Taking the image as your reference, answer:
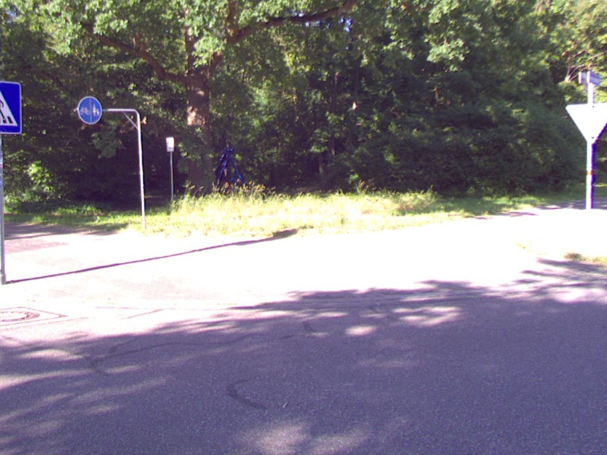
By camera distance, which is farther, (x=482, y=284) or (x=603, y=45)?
(x=603, y=45)

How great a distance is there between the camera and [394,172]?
28089mm

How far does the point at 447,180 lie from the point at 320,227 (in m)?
14.9

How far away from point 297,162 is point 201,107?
20.6 metres

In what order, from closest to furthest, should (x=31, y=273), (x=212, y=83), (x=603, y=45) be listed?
1. (x=31, y=273)
2. (x=212, y=83)
3. (x=603, y=45)

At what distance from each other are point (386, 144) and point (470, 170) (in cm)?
365

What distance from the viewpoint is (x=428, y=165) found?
28.1 meters

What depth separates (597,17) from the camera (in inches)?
1638

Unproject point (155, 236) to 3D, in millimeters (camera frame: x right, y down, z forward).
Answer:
(-3358, 228, 13903)

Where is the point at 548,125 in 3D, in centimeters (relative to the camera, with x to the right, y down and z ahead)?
(1012, -428, 2846)

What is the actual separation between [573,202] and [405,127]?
9.30 m

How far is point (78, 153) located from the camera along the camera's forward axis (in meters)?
19.8

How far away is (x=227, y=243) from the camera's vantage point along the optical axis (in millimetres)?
12894

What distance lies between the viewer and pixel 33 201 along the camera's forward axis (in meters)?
21.2

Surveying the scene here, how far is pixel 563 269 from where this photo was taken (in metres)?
10.9

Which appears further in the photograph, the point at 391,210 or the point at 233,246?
the point at 391,210

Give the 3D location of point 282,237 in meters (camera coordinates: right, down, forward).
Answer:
(-0.48, 0.21, 13.80)

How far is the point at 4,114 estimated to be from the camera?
8308 millimetres

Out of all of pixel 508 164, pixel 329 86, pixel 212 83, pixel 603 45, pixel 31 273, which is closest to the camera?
pixel 31 273

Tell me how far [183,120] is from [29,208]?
292 inches

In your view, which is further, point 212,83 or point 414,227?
point 212,83

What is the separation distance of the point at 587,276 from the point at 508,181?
18.5 m

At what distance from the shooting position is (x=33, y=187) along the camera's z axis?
21009mm
